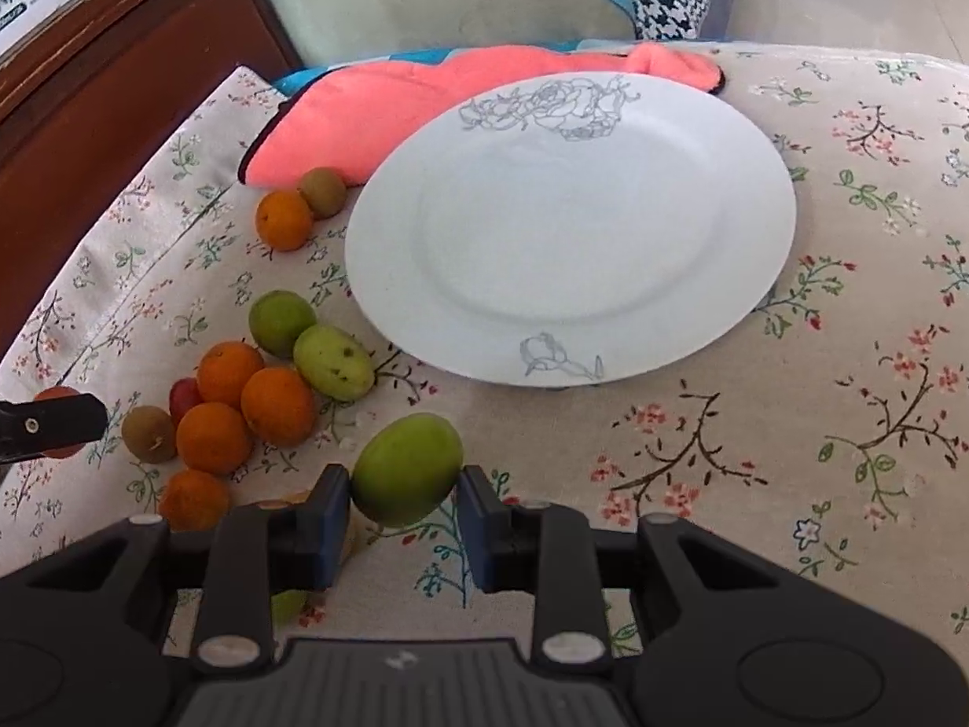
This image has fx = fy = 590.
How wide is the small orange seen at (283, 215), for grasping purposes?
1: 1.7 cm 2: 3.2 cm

2

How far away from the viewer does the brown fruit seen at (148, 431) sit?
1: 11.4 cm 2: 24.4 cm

2

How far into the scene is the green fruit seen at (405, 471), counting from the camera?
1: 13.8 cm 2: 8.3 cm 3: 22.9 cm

1

